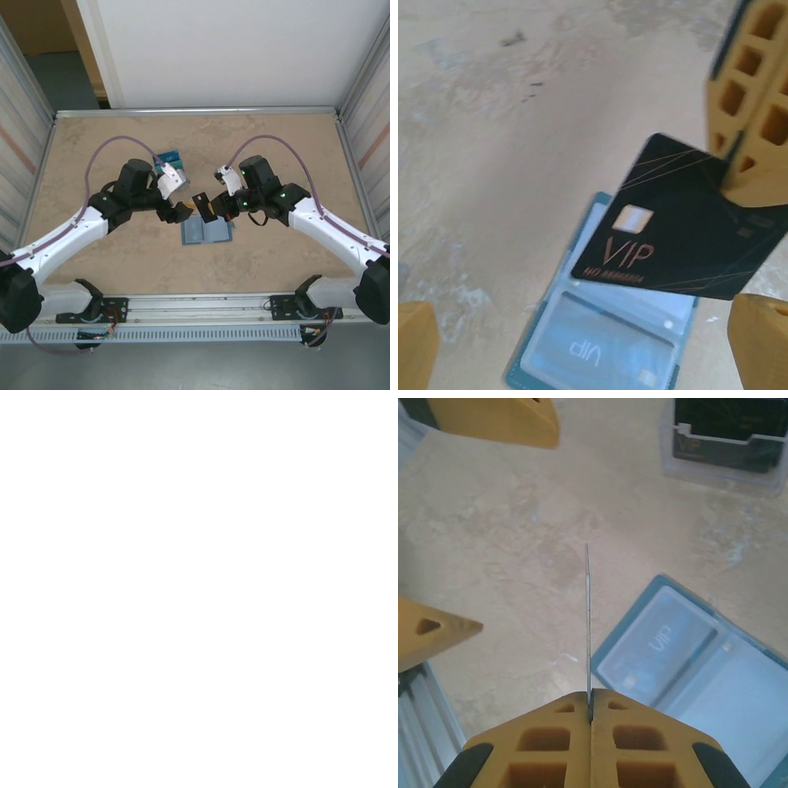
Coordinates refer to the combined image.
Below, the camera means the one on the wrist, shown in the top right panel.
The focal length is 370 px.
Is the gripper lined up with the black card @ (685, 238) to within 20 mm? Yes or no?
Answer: No
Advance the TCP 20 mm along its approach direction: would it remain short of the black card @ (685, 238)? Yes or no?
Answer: Yes
